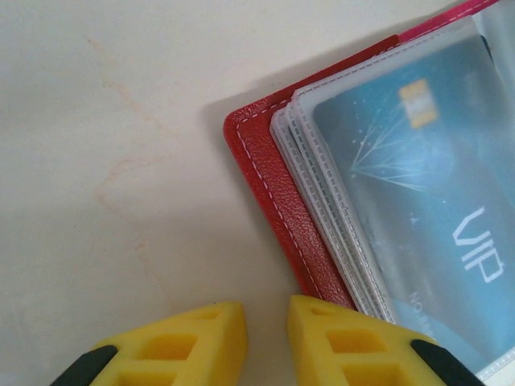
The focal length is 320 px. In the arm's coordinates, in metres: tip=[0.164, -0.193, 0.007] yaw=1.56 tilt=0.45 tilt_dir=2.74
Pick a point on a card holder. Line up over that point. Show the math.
Card holder: at (265, 185)
Where the gripper would land: (263, 310)
Gap right in the image ≈ -0.001 m
Gap up in the image ≈ 0.037 m
Image right, in the arm's axes = (cos(yaw), sin(yaw)) = (cos(1.56), sin(1.56)) = (0.011, 1.000)
Image up, in the arm's axes = (-sin(yaw), cos(yaw)) = (-1.000, 0.011)
Move = gap right · image right + gap up · image up = -0.001 · (0.011, 1.000) + 0.037 · (-1.000, 0.011) = (-0.037, -0.001) m
Target = tip + move = (0.164, -0.193) + (-0.037, -0.001) = (0.127, -0.194) m
Length of the move = √((-0.037)² + (-0.001)²) = 0.037 m
Lined up to begin with (within 0.02 m)? 0.037 ≥ 0.02, so no
